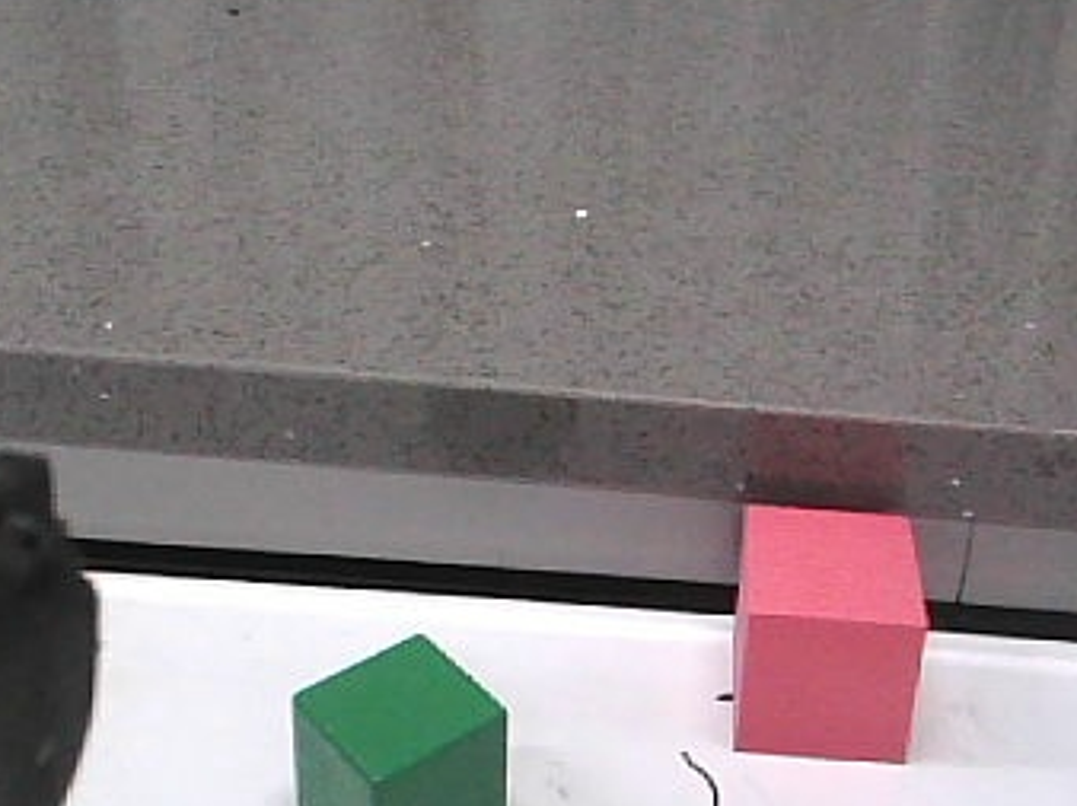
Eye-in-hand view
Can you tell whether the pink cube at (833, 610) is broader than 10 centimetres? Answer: nope
